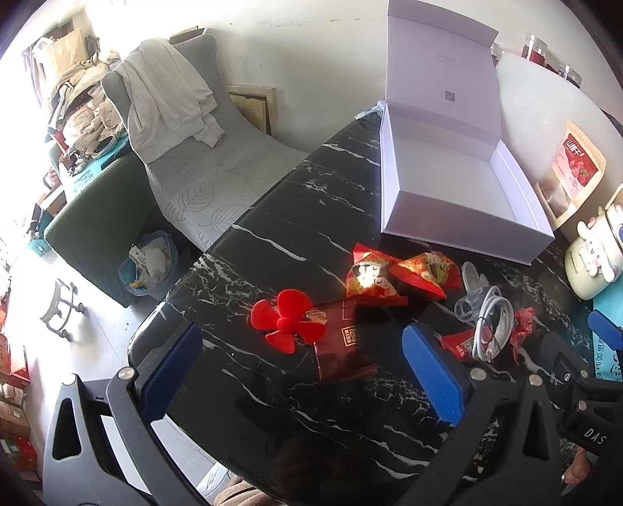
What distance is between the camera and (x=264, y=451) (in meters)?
0.13

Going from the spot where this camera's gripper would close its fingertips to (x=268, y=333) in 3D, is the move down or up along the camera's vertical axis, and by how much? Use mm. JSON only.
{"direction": "down", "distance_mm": 33}

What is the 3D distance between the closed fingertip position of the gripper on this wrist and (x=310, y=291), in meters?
0.08

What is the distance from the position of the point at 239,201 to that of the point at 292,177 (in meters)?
0.40

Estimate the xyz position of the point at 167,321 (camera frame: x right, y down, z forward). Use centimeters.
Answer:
(-12.6, 6.7, 19.0)

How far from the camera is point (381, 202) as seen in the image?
0.26 meters

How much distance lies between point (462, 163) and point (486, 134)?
7.4cm

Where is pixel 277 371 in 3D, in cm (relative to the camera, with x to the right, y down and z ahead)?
(-2.0, 9.5, 16.8)

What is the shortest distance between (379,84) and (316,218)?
621 millimetres

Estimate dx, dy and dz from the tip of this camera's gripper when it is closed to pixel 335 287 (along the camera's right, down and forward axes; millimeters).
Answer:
(28, -1, 77)

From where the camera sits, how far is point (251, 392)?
6.24 inches

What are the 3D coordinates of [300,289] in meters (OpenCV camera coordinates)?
(-0.002, 0.034, 0.207)

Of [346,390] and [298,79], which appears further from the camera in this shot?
[298,79]

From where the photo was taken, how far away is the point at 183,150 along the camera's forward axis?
64.4cm

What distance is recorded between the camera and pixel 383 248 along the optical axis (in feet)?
0.75

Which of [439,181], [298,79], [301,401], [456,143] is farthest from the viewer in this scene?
[298,79]

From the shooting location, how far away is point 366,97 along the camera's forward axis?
64.8cm

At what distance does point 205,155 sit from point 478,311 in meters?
0.80

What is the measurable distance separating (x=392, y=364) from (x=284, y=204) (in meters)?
0.20

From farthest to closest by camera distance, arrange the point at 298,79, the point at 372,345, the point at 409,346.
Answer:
the point at 298,79
the point at 372,345
the point at 409,346

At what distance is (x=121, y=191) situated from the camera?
0.60 meters

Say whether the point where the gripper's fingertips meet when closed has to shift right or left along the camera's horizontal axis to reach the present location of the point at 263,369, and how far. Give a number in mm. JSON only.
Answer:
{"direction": "left", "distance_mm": 31}

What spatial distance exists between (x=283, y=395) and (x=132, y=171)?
0.81 meters

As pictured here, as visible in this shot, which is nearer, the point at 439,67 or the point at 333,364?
the point at 333,364

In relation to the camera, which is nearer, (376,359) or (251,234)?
(376,359)

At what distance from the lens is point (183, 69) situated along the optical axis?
1.663 feet

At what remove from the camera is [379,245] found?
230 mm
